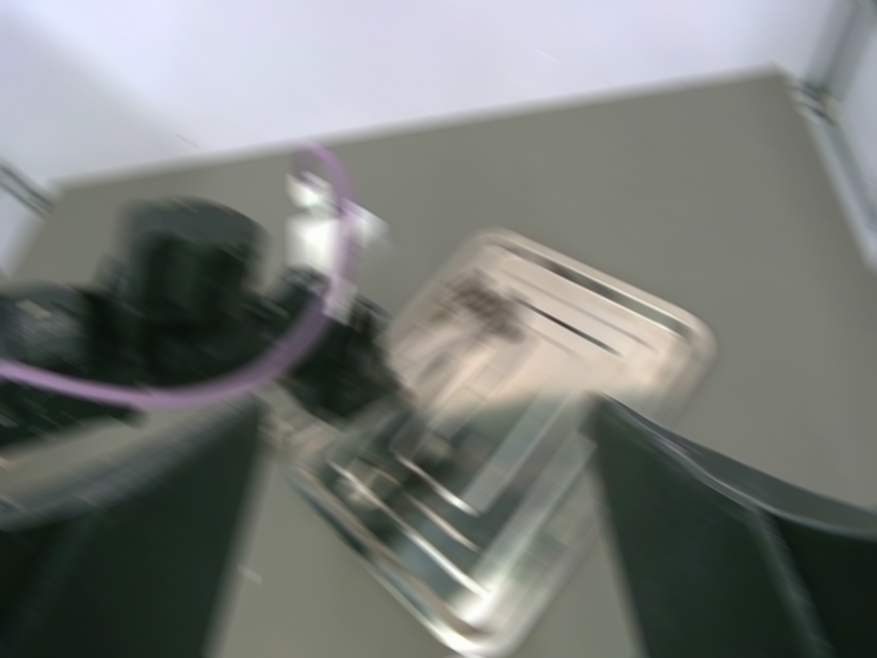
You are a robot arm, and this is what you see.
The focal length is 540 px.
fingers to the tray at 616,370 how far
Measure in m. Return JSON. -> {"answer_m": 0.376}
